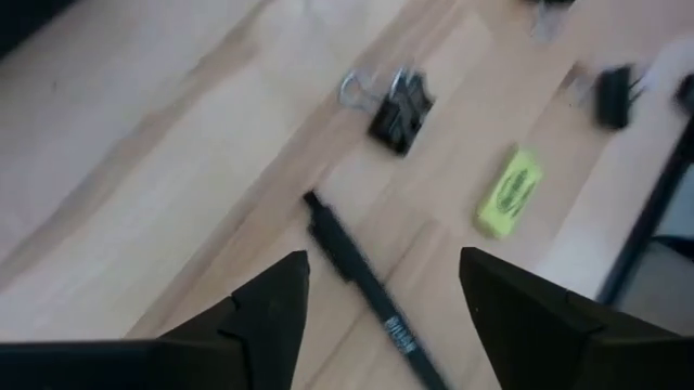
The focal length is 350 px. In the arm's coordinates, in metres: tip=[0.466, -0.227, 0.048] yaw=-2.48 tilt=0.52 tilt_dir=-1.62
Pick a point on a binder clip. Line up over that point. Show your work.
Binder clip: at (399, 106)
Where the gripper would land: (334, 246)
Gap right in the picture: about 0.033 m
Gap up in the picture: about 0.065 m
Picture right, in the arm's axes = (cos(yaw), sin(yaw)) = (cos(-2.48), sin(-2.48)) = (-0.789, -0.614)
Picture up, in the arm's axes = (-sin(yaw), cos(yaw)) = (0.614, -0.789)
Move = gap right * picture right + gap up * picture up = 0.033 * (-0.789, -0.614) + 0.065 * (0.614, -0.789) = (0.014, -0.072) m
New position = tip + move = (0.466, -0.227) + (0.014, -0.072) = (0.480, -0.299) m
Distance to move = sqrt(0.014^2 + (-0.072)^2) = 0.073 m
Lined up already (within 0.02 m)? 0.073 >= 0.02, so no
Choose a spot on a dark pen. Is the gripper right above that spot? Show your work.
Dark pen: at (363, 287)
Where the gripper would land: (334, 246)
Gap right in the picture: about 0.013 m
Gap up in the picture: about -0.019 m
Picture right, in the arm's axes = (cos(yaw), sin(yaw)) = (cos(-2.48), sin(-2.48)) = (-0.789, -0.614)
Picture up, in the arm's axes = (-sin(yaw), cos(yaw)) = (0.614, -0.789)
Move = gap right * picture right + gap up * picture up = 0.013 * (-0.789, -0.614) + (-0.019) * (0.614, -0.789) = (-0.022, 0.007) m
New position = tip + move = (0.466, -0.227) + (-0.022, 0.007) = (0.444, -0.220) m
Distance to move = sqrt((-0.022)^2 + 0.007^2) = 0.023 m
Lined up (within 0.02 m)? 0.023 >= 0.02, so no
